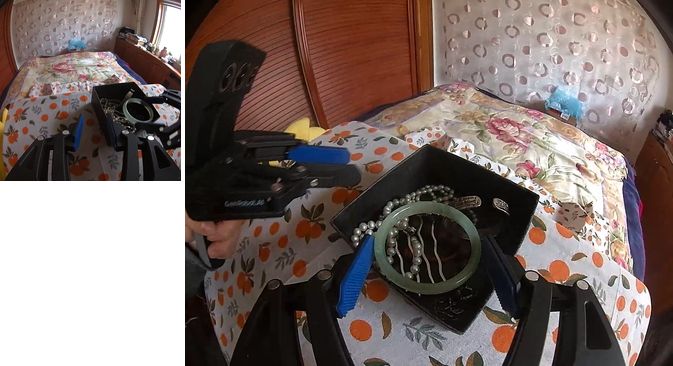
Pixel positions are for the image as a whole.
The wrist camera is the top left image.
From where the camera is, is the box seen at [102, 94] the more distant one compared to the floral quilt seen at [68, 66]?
no
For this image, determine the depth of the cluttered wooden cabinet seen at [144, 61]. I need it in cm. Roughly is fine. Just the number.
123
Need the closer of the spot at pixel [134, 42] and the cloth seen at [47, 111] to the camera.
cloth seen at [47, 111]
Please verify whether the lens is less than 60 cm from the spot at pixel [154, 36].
no
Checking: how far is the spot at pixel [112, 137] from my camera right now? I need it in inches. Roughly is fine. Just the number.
3
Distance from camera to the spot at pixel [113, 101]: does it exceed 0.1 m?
yes
